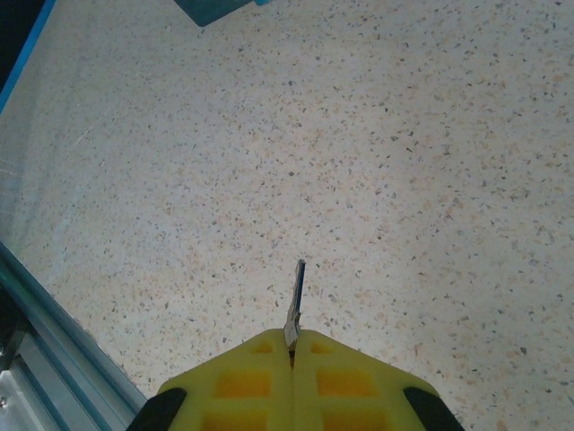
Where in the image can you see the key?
(296, 301)

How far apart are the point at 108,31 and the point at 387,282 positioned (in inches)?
18.13

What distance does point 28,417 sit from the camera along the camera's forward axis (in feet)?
1.034

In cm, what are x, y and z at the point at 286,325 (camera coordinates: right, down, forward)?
(0.0, 2.8, 9.3)

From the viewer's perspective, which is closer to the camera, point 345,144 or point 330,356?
point 330,356

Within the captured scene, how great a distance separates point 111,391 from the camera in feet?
0.896

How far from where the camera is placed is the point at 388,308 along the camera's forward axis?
18.8cm

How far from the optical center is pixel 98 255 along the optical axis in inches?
12.88

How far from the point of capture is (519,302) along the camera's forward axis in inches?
6.31

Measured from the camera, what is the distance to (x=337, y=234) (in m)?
0.213

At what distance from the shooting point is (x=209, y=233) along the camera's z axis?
265 mm

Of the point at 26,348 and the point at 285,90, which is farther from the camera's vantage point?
the point at 26,348

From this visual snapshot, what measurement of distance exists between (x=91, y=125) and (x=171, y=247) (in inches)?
8.63

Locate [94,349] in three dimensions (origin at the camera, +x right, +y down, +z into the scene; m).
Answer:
(-0.165, 0.111, 0.296)

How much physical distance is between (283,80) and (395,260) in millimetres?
162

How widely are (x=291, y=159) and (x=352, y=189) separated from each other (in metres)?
0.053

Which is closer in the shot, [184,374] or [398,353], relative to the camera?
[184,374]

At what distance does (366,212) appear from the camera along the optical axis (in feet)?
0.683
